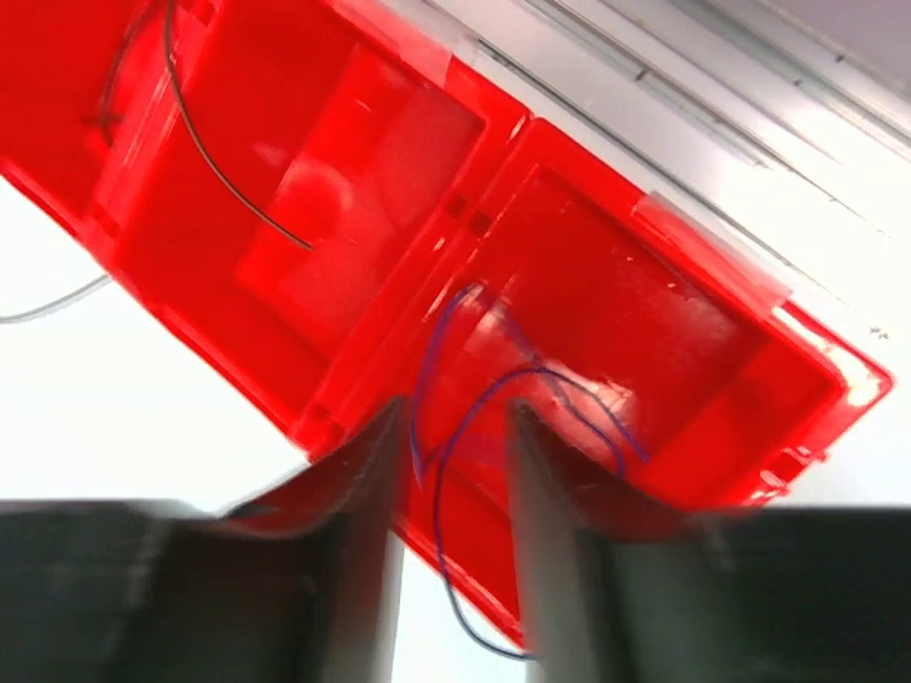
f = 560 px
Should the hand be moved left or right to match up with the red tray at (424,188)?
left
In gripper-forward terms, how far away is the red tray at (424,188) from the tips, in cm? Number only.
13.5
